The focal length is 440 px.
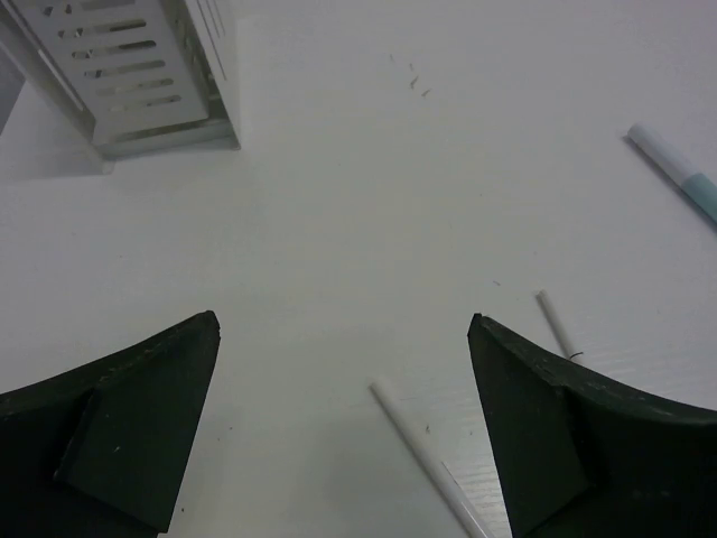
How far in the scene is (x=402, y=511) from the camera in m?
0.198

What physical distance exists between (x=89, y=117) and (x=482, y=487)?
34.4 cm

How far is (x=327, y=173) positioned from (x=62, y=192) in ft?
0.664

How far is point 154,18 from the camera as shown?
9.84 inches

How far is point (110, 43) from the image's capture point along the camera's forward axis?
0.851ft

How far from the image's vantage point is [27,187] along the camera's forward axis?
1.097 ft

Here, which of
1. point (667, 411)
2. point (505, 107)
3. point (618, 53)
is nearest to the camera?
point (667, 411)

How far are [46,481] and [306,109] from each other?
12.96 inches

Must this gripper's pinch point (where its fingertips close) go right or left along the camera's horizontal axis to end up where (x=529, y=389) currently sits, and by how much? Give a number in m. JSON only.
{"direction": "right", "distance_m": 0.044}

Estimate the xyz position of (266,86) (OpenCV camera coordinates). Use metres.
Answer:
(-0.083, -0.158, 0.377)

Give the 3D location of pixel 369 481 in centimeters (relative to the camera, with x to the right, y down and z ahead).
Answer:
(0.3, 10.0, 20.6)

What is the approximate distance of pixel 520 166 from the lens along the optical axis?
0.303m

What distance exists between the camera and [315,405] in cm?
22.7

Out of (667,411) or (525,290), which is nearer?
(667,411)

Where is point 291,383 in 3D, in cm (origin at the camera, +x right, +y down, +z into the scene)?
(-3.8, 6.1, 23.4)

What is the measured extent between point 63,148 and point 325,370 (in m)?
0.296

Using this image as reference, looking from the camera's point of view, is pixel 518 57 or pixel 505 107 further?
pixel 518 57

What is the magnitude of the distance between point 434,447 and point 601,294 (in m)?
0.128

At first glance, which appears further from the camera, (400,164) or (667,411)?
(400,164)

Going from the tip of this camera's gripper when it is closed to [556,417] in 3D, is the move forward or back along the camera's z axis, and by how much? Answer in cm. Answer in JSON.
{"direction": "back", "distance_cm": 6.5}

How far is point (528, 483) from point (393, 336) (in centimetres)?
14.6

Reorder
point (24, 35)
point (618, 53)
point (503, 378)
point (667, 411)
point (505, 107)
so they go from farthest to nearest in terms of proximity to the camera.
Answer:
1. point (618, 53)
2. point (505, 107)
3. point (24, 35)
4. point (503, 378)
5. point (667, 411)

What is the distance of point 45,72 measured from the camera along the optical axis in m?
0.268

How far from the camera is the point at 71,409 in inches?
2.99

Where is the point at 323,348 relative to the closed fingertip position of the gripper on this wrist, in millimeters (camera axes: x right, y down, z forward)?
(-15, 25, 94)

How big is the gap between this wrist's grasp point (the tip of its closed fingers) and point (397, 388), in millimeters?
93

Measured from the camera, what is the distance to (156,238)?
29.6 centimetres
